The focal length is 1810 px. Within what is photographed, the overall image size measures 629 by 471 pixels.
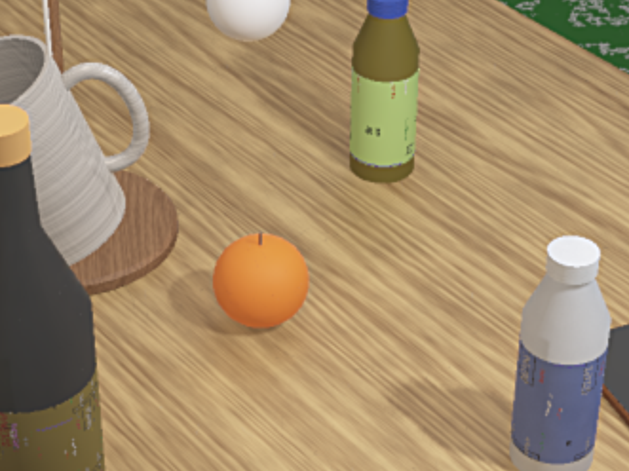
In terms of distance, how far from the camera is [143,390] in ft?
3.84

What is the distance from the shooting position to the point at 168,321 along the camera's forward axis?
1231mm

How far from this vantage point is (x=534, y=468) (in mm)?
1100

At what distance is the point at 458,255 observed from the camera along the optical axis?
1297mm

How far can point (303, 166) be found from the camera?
1.39 metres

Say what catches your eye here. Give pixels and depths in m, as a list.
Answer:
- bottle (384,90): 1.326 m

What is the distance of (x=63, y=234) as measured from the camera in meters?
1.08
